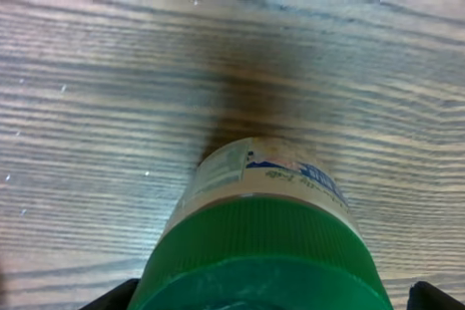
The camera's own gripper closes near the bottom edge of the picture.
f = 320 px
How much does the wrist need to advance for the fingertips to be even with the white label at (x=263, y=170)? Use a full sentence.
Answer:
The gripper's remaining advance to be level with the white label at (x=263, y=170) is 0.015 metres.
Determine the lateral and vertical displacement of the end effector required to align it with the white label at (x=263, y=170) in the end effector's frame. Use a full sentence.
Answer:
The planar move that aligns the end effector with the white label at (x=263, y=170) is 0.005 metres to the left and 0.034 metres up.
